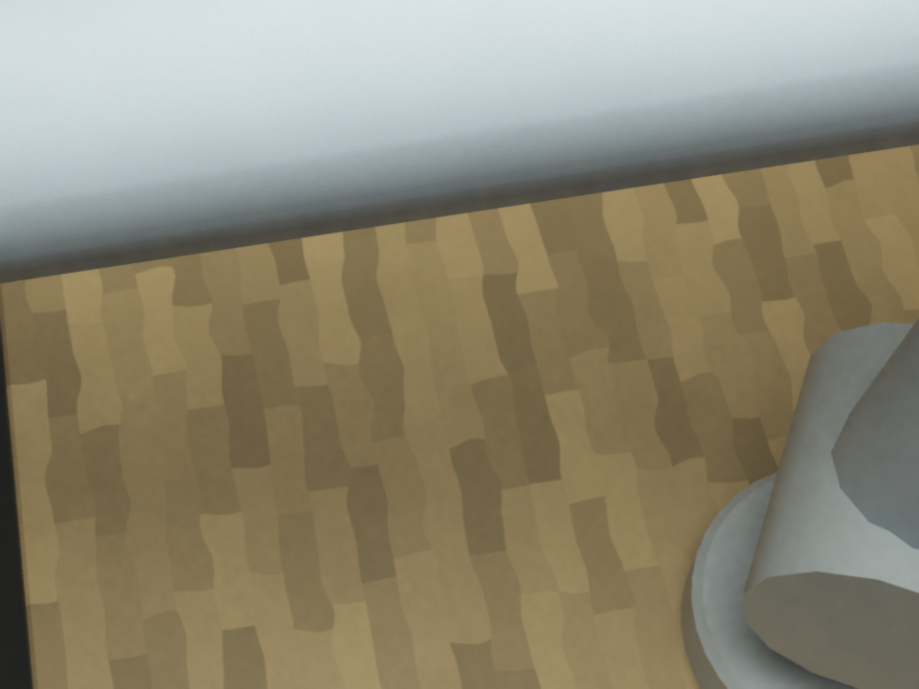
Q: What's the camera's distance to point [863, 575], in centimetres?
A: 66.4
Q: how far away is point [210, 253] from the camera in this shot
Measure in centimetres.
A: 90.5
Q: Tell me the distance from the camera to point [794, 524]. Measure in centimetres.
A: 69.3
Q: Quick sanity check: point [707, 553] more than 170 centimeters out from the camera? (Y/N)
A: N
Q: Seen from the camera, which is farther off, point [904, 154] or point [811, 520]?
A: point [904, 154]
Q: How far into the scene is point [9, 228], counting from the camera, in centimetres?
A: 44.3
Q: What's the as-the-crow-flies distance from point [863, 575] to point [9, 228], in centimetres?
A: 34.2
